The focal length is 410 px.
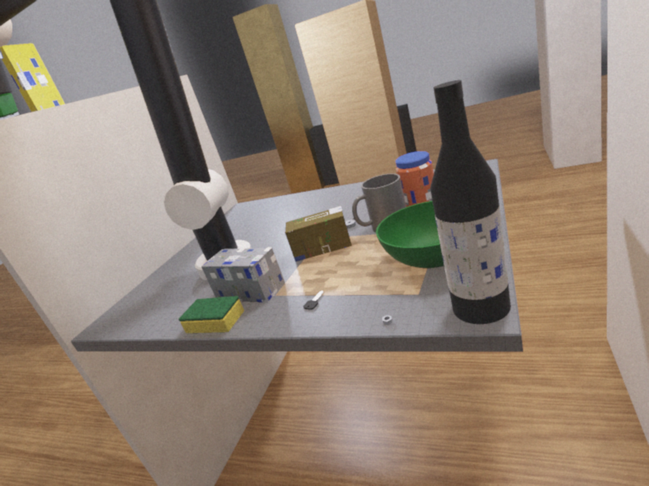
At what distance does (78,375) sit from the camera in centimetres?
189.6

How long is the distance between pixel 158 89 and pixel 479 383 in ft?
3.731

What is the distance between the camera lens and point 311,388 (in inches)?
55.12

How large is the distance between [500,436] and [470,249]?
796 mm

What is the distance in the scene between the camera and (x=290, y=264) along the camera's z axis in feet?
2.828

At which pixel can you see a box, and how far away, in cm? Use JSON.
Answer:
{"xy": [317, 234], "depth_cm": 84.1}

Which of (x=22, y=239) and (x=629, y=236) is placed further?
(x=629, y=236)

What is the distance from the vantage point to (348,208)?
1059 millimetres

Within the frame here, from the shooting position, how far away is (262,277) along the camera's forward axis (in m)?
0.737

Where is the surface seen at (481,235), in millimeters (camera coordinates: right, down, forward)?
(185, -9, 483)

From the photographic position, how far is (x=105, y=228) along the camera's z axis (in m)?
0.933

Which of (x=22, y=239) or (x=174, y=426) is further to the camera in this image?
(x=174, y=426)

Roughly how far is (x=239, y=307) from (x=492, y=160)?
758 millimetres

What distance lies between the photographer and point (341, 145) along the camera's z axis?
7.137 feet

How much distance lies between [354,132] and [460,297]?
1.708m

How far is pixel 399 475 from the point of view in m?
1.041

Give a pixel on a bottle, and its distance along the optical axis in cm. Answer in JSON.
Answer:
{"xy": [468, 216], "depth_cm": 47.4}

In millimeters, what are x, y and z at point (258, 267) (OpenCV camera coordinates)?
(-117, 44, 728)

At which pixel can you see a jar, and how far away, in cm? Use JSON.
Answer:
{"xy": [415, 176], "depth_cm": 87.4}

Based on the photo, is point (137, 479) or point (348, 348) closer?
point (348, 348)
